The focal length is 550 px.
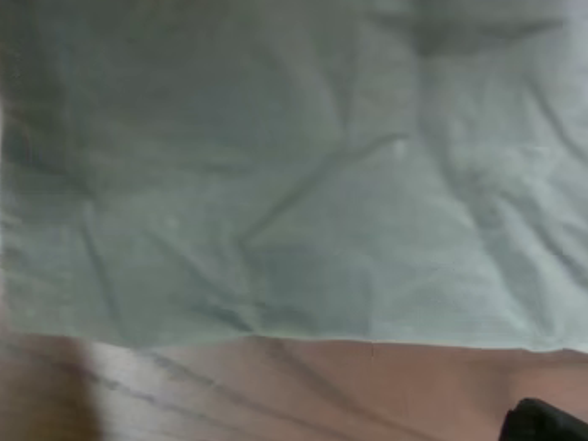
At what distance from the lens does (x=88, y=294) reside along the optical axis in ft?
0.549

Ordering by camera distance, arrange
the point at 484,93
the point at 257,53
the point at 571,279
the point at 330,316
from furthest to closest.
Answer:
the point at 571,279
the point at 330,316
the point at 484,93
the point at 257,53

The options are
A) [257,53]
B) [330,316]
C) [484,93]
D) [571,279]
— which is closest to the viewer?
[257,53]

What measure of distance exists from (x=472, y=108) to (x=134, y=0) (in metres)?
0.104

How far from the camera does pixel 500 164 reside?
187 millimetres

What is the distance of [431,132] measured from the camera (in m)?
0.175

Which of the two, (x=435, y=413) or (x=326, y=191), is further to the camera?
(x=435, y=413)

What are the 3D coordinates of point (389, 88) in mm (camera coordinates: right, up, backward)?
(27, 39, -165)

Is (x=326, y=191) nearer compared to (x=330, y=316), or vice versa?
(x=326, y=191)

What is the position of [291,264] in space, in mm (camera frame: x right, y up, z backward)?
(-1, -15, -182)

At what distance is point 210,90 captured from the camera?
0.151 m

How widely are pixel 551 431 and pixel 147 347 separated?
0.430ft

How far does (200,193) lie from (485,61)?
0.094 meters

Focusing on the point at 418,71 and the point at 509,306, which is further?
the point at 509,306

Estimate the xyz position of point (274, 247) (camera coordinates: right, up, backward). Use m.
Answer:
(-0.007, -0.009, -0.178)

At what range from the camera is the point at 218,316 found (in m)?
0.183

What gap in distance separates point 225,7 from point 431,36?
6.0cm

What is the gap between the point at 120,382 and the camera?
0.185 m

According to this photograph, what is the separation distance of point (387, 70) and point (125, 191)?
8.4cm

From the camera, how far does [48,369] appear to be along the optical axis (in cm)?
17.5

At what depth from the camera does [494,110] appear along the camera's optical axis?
177 millimetres

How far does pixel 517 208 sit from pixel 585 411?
0.124 meters

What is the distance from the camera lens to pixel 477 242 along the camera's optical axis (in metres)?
0.197
